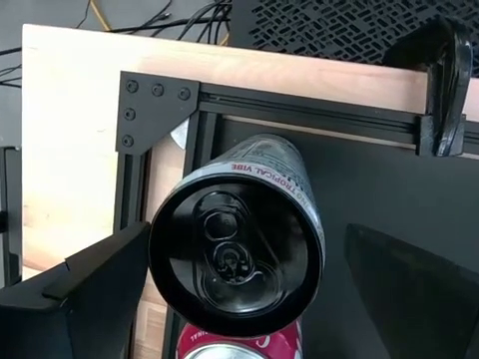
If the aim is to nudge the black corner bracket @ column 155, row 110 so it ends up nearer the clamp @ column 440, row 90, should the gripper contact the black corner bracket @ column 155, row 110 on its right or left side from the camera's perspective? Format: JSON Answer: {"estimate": "left"}
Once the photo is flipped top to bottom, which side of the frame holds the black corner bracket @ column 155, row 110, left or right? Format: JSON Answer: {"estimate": "left"}
